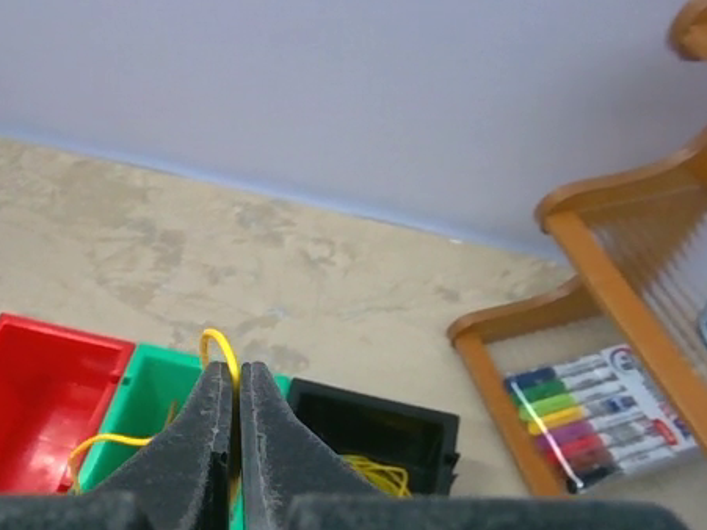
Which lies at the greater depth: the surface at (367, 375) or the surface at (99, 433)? The surface at (367, 375) is further away.
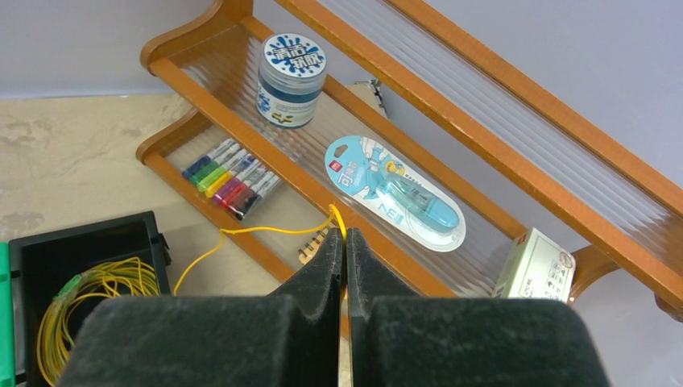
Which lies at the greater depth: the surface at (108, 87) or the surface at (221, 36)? The surface at (108, 87) is further away.
